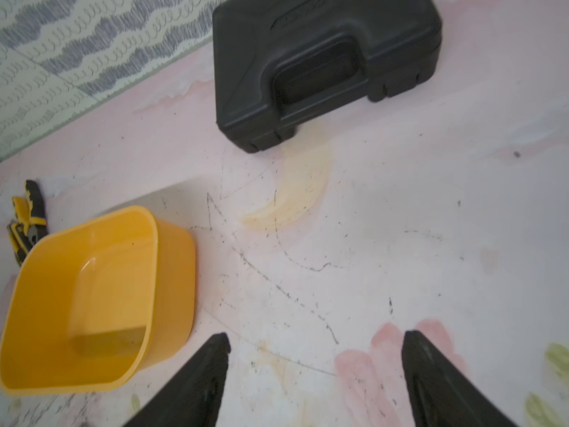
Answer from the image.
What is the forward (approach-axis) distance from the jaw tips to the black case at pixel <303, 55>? 9.0in.
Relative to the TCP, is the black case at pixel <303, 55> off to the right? No.
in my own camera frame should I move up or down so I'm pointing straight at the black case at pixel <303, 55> Up.
